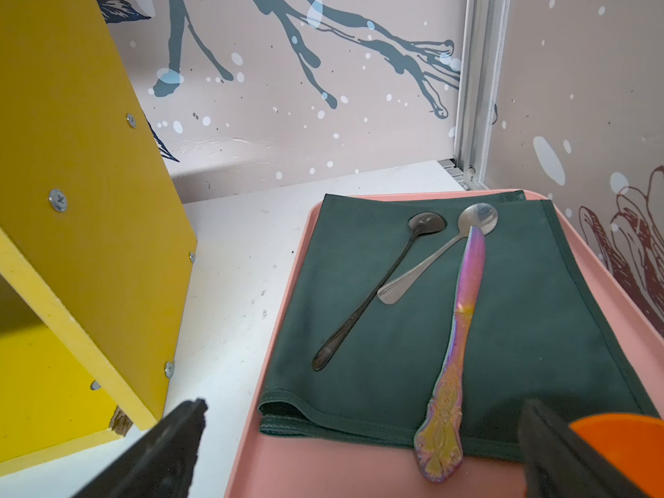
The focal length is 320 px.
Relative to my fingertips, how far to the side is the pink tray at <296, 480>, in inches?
1.4 in left

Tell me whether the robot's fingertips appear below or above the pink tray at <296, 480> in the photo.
above

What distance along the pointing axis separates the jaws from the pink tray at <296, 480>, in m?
roughly 0.040 m

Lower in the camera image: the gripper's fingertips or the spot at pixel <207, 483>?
the spot at pixel <207, 483>

